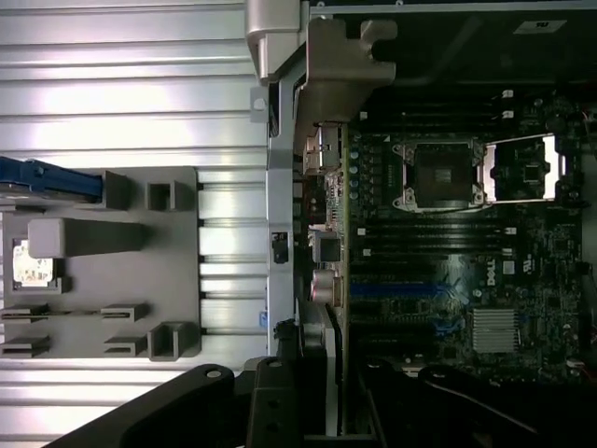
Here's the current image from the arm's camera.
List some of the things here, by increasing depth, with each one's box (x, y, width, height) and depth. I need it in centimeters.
blue plastic part: [0, 157, 103, 45], 27.6 cm
silver heat sink: [473, 309, 46, 45], 36.7 cm
blue plastic part: [432, 318, 33, 19], 37.2 cm
black computer motherboard: [344, 129, 240, 254], 37.4 cm
blue plastic part: [350, 283, 100, 14], 37.5 cm
silver CPU chip: [12, 240, 42, 47], 38.6 cm

